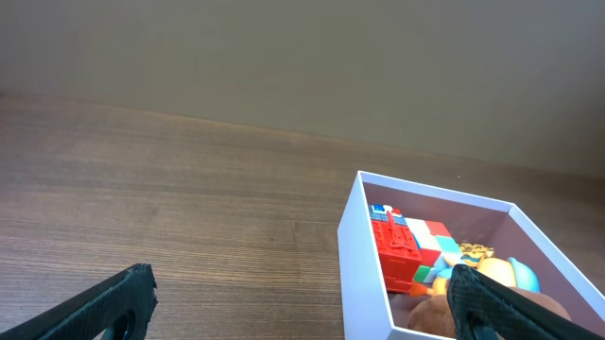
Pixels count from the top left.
* **the brown plush at pixel (431, 320) distance along gripper axis:** 9.2 cm
* **Fingers up or down in cam image for the brown plush at pixel (431, 320):** down
